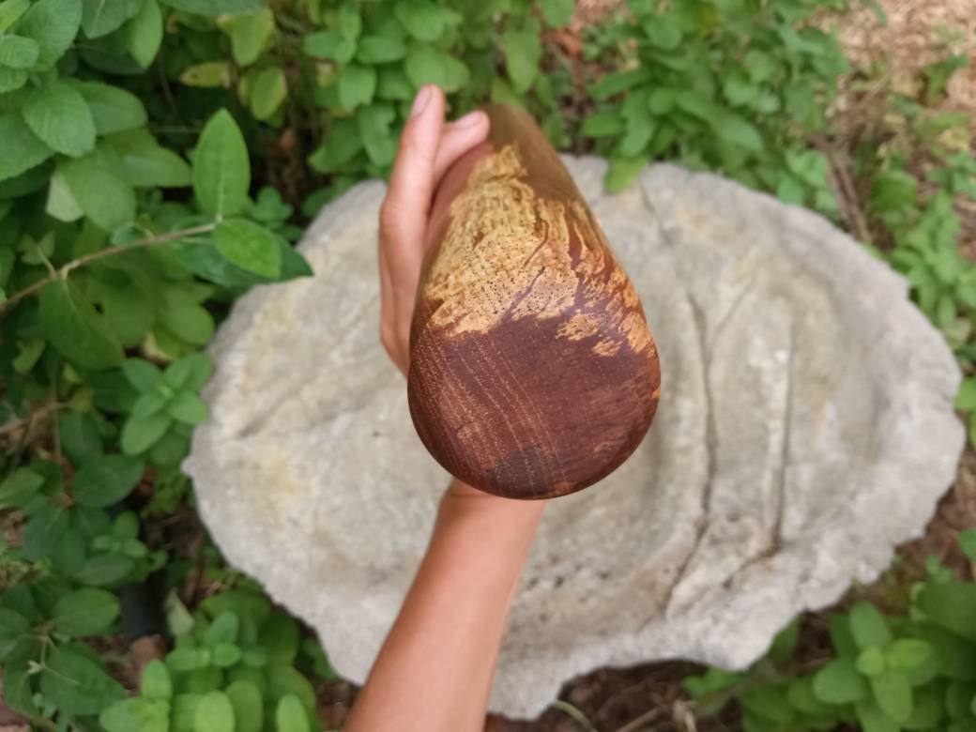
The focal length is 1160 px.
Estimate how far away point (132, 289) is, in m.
0.778
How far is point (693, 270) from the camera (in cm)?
95.3
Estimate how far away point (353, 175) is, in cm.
98.0
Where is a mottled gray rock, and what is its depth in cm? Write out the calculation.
Position in the image: (673, 521)
Edge pixels: (198, 480), (948, 410)
Size in pixels = √((948 − 198)² + (480 − 410)²) = 753 px
Physical size ≈ 58.0 cm
Distance from the camera = focal length × physical size ÷ size in pixels = 1160 × 58.0 ÷ 753 = 89.3 cm
